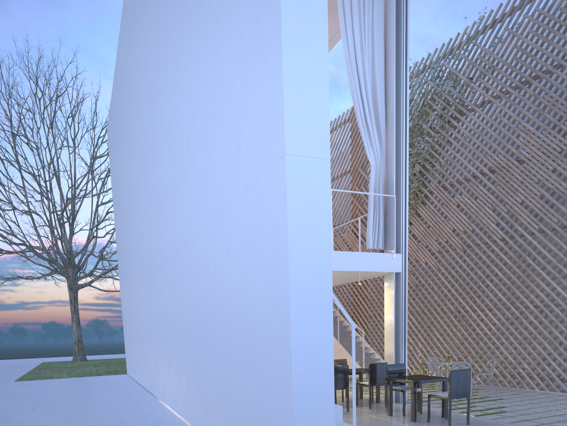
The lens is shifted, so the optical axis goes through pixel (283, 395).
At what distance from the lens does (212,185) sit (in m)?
2.57

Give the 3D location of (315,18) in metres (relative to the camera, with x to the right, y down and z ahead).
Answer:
(0.12, -1.39, 1.67)

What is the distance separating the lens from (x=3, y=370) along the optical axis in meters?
11.2

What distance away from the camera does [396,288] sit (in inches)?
169

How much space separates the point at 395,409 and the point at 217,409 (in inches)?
72.2

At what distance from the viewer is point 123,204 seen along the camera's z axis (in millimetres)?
6808

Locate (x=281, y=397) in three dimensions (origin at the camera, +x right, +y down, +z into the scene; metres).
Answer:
(-0.01, 0.01, 1.93)

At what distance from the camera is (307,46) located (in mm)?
1673

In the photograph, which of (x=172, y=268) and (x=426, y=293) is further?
(x=426, y=293)

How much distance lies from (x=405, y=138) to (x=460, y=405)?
2450 millimetres

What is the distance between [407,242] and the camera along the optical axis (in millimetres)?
4203

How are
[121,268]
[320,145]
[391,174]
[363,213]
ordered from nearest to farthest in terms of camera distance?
[320,145]
[391,174]
[363,213]
[121,268]

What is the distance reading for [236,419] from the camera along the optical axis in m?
2.54

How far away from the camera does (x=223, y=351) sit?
2657 mm

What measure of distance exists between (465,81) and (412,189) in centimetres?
128

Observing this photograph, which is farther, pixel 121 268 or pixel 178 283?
pixel 121 268

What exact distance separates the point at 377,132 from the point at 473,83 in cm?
217

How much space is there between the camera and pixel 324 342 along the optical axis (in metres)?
1.85

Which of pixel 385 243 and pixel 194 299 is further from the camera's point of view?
pixel 385 243

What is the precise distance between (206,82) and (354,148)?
213 inches

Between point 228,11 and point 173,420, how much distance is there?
2800 millimetres

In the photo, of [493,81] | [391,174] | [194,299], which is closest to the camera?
[194,299]

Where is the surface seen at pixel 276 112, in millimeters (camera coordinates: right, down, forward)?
(-26, -1073, 1727)
